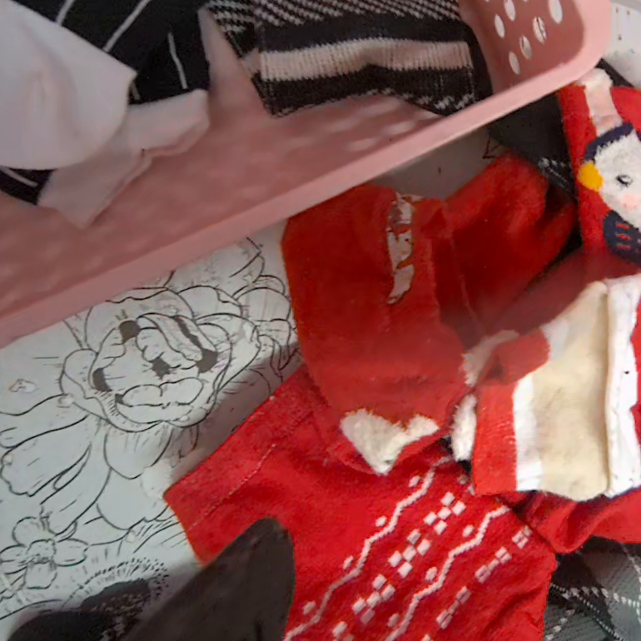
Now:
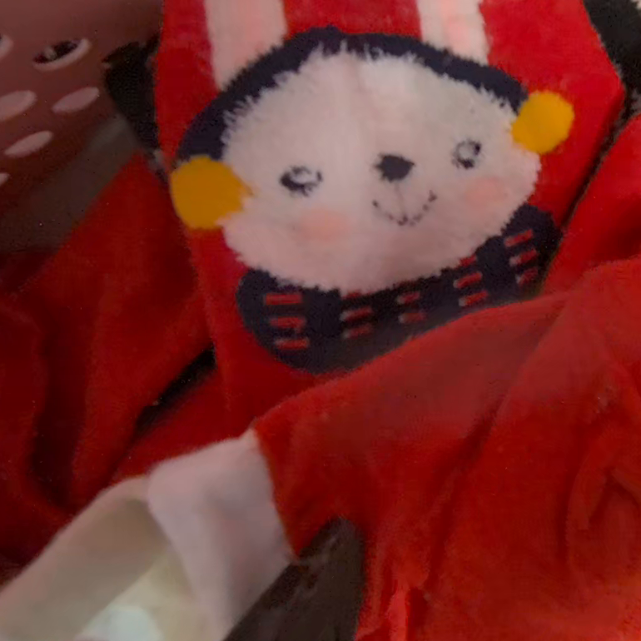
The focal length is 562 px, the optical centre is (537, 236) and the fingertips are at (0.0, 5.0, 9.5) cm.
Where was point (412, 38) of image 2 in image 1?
out of view
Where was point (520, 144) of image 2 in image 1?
out of view
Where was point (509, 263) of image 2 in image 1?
out of view
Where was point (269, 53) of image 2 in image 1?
[614, 128]
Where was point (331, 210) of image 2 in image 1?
[633, 196]
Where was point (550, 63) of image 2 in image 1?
out of view
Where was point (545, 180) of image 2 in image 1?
out of view
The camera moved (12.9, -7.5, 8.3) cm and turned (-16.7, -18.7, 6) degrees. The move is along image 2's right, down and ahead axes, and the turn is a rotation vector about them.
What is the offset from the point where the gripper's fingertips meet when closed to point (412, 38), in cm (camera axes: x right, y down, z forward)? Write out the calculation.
In image 1: out of view, so can't triangulate
Depth by eye ≈ 10.1 cm
Right of the camera ≈ -2.2 cm
Down from the camera ≈ -3.3 cm
From the fingertips = (right, down, depth) − fingertips = (-2.2, -3.3, 10.1) − (0.0, 5.0, 9.5) = (-2.2, -8.3, 0.6) cm
Between the fingers? no
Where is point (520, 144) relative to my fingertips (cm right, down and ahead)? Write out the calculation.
In image 1: out of view, so can't triangulate
Depth by eye ≈ 10.8 cm
Right of the camera = (x − centre x) × depth / focal length = (520 − 537) × 10.8 / 562 = -0.3 cm
Down from the camera = (y − centre y) × depth / focal length = (144 − 236) × 10.8 / 562 = -1.8 cm
From the fingertips = (right, down, depth) − fingertips = (-0.3, -1.8, 10.8) − (0.0, 5.0, 9.5) = (-0.3, -6.8, 1.3) cm
Between the fingers? no
